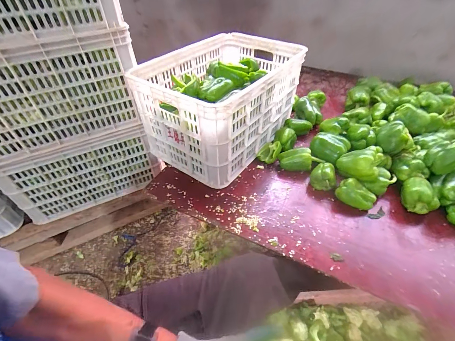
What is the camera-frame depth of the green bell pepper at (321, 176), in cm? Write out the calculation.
Edge pixels: (325, 162), (325, 191)
Actual span parallel to the image plane: about 8.6 cm
Span in pixels = 191 - 162 = 29 px
Focal length: about 240 px
Depth = focal length * actual span / span in pixels = 240 * 8.6 / 29 = 71.2 cm
